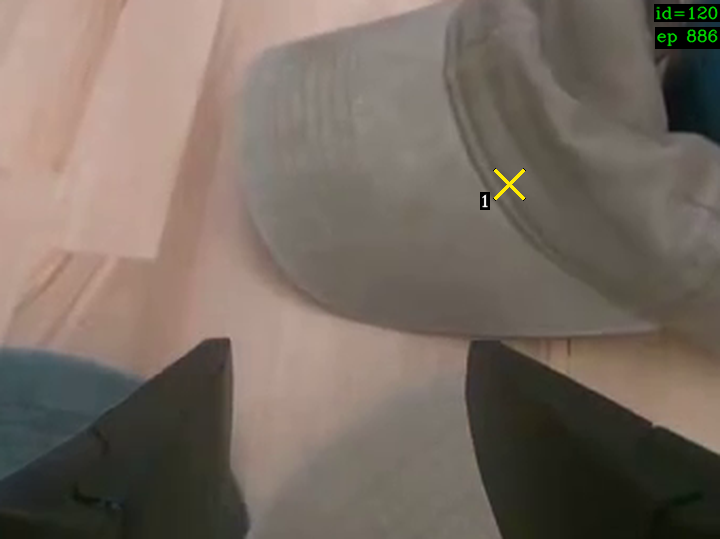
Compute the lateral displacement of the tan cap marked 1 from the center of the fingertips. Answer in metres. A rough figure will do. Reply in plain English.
Roughly 0.06 m to the right for the tan cap marked 1.

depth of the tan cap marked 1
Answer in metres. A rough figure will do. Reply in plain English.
About 0.21 m.

